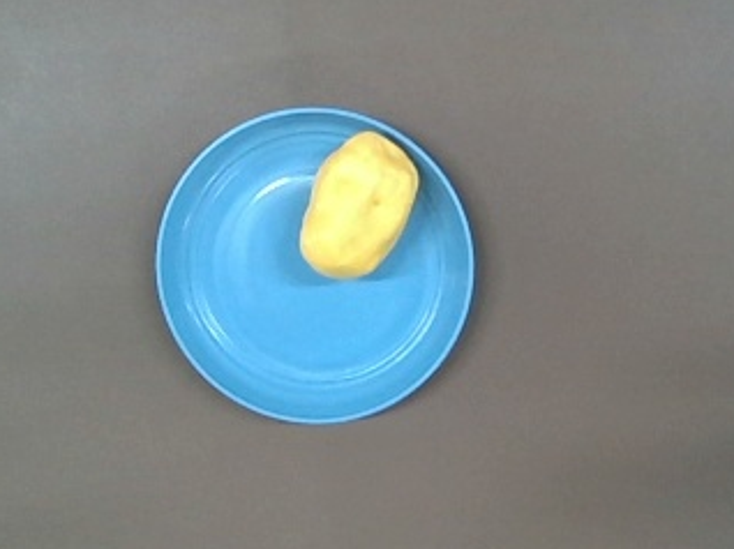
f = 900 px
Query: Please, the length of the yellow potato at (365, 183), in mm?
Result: ~88 mm
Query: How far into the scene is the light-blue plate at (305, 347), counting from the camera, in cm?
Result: ~58.2 cm
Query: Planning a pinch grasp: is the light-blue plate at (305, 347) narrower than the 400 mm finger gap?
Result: Yep
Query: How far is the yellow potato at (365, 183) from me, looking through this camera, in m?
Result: ~0.524 m
